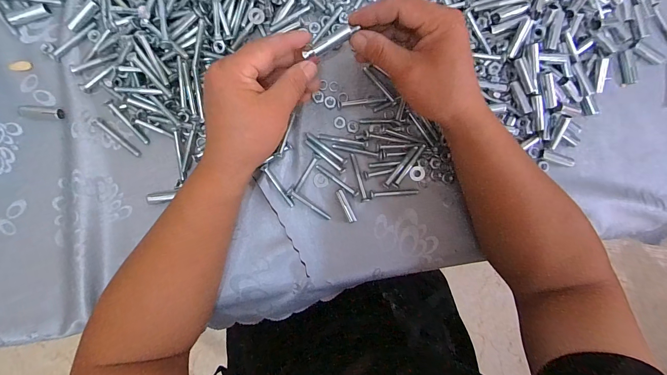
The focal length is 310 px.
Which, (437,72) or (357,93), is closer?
(437,72)

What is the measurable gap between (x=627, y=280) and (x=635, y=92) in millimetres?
1298

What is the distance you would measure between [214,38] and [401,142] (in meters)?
0.23

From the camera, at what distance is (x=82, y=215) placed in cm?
32.9

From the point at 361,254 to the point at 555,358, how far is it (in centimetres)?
20.3

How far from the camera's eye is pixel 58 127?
1.086 ft

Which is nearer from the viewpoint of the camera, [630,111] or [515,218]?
[515,218]

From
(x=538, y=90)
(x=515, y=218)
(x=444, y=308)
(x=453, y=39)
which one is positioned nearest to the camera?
(x=453, y=39)

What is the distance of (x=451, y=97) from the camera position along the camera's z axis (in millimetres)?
266

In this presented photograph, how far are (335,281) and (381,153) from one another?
6.09 inches

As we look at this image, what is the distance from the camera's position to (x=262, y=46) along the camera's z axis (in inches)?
9.94

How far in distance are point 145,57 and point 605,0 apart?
19.80 inches

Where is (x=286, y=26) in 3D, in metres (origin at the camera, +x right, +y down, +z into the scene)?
(-0.051, -0.174, 0.338)

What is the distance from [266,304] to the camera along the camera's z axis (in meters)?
0.37

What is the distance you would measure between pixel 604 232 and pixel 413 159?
26.1 centimetres

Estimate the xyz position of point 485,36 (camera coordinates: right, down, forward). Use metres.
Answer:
(0.169, -0.168, 0.347)

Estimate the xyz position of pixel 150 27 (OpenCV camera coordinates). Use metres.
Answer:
(-0.184, -0.161, 0.314)

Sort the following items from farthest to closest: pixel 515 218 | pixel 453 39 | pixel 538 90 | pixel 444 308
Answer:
pixel 444 308 > pixel 538 90 > pixel 515 218 > pixel 453 39

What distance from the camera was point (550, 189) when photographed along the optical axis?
301 millimetres

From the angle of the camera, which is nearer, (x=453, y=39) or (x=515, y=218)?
(x=453, y=39)

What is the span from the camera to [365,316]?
0.53m

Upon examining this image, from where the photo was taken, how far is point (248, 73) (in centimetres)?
24.7

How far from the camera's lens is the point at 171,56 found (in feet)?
1.06
